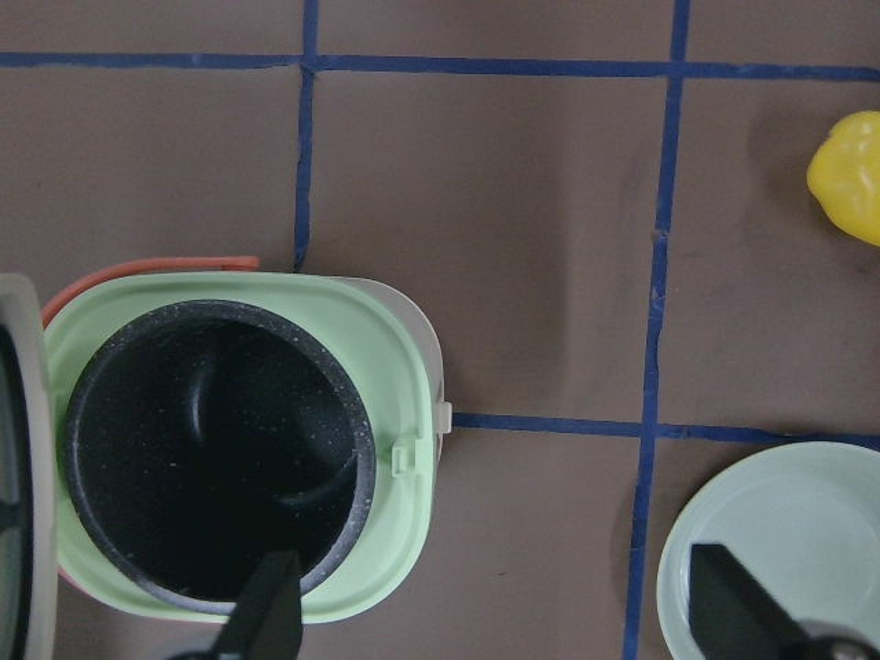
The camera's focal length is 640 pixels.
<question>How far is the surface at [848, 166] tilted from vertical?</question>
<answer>55 deg.</answer>
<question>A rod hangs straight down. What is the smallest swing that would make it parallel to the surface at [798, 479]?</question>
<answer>72 deg.</answer>
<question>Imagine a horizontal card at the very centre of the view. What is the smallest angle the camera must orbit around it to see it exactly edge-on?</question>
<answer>83 deg.</answer>
